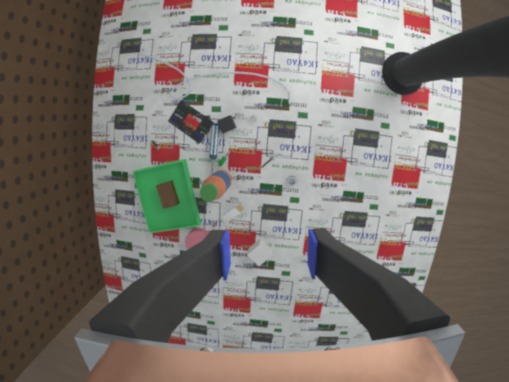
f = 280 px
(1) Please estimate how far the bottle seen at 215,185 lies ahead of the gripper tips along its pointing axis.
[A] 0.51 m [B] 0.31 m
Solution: [B]
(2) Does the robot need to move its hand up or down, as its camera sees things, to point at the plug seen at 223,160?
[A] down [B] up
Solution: [B]
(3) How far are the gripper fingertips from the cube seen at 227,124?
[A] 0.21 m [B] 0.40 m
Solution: [B]
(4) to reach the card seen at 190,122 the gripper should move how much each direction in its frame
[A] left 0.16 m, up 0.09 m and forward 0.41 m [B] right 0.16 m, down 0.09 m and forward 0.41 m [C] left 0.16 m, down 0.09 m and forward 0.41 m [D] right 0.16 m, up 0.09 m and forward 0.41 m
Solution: [A]
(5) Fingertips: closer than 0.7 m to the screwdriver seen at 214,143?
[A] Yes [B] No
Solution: [A]
